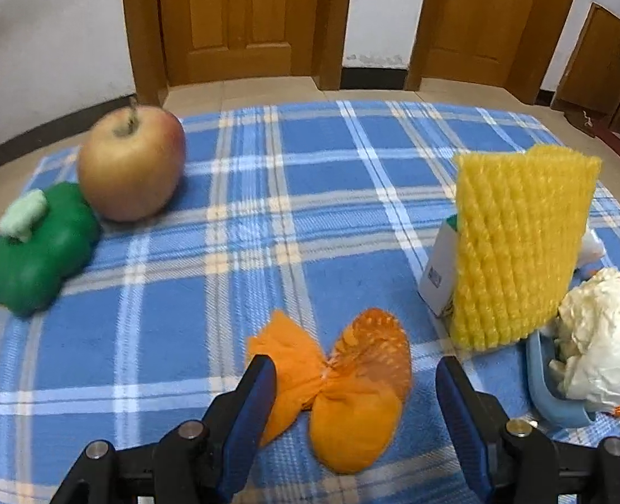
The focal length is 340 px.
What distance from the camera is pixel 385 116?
0.28 metres

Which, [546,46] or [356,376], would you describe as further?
[546,46]

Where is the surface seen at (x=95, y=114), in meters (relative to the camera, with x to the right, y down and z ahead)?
(-1.084, -0.683, 1.361)

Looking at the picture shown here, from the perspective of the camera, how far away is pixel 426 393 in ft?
0.42

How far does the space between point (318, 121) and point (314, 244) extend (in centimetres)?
13.6

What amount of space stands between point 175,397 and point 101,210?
0.11 metres

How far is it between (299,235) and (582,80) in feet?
8.57

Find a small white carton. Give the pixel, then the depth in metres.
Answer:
(439, 268), 0.139 metres

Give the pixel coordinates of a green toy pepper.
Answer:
[37,251]

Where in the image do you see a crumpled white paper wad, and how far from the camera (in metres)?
[606, 340], 0.086 metres

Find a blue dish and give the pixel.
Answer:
[548,396]

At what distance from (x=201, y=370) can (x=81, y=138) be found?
69.48 inches

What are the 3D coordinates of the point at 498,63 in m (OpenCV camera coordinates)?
(1.171, -1.267, 1.748)

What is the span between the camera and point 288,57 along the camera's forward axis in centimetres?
159.6

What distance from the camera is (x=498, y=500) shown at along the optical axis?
54 mm

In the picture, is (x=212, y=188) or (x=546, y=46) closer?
(x=212, y=188)

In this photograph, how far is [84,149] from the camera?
15.9 centimetres

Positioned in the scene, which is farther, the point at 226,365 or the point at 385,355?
the point at 226,365

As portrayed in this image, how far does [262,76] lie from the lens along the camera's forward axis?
1669 mm

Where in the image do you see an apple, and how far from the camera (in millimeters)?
(132, 164), 160 millimeters

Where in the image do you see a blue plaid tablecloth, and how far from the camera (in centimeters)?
[263, 240], 18.3 centimeters

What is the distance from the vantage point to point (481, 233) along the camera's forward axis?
0.338 ft

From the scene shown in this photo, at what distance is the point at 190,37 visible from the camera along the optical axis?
144.7 centimetres
